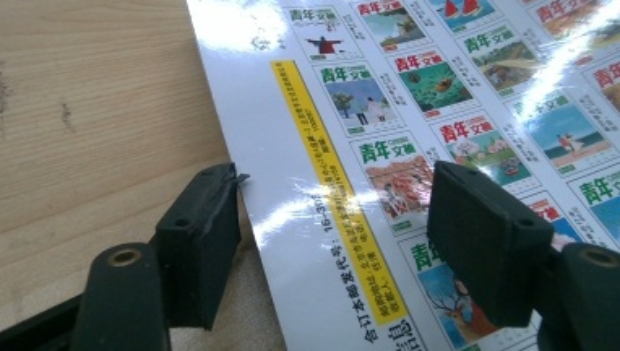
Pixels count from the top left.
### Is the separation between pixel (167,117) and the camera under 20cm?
yes

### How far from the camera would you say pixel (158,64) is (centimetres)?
15.2

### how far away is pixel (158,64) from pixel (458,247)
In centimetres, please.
13.9

